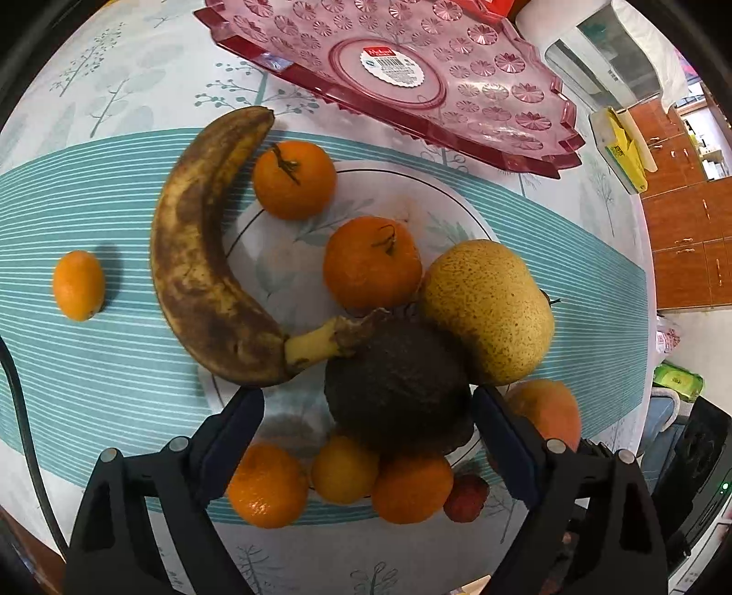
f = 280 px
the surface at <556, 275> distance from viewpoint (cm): 19.8
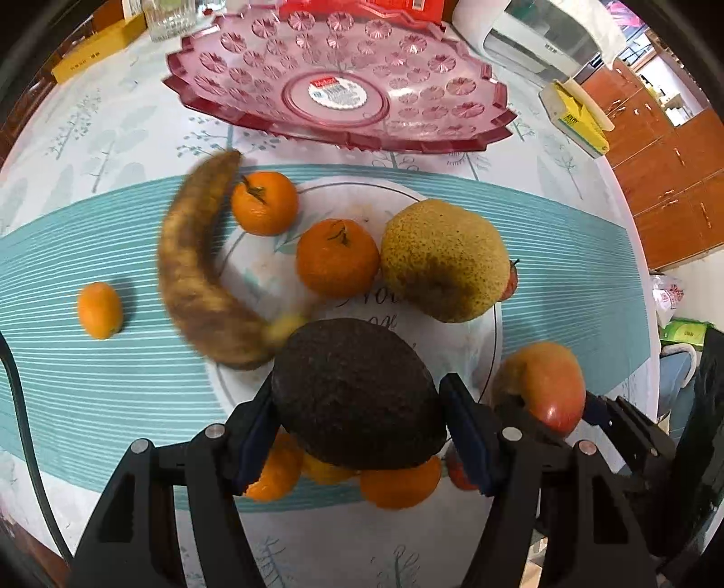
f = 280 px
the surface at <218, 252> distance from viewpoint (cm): 14.7
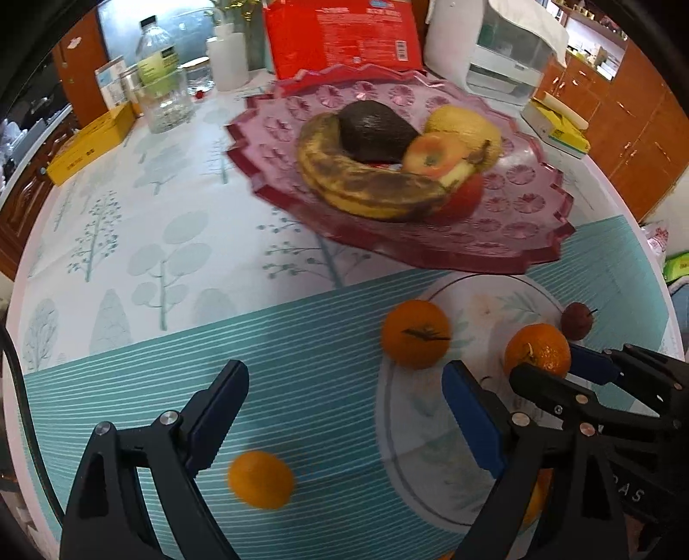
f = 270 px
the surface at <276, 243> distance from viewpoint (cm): 18.6
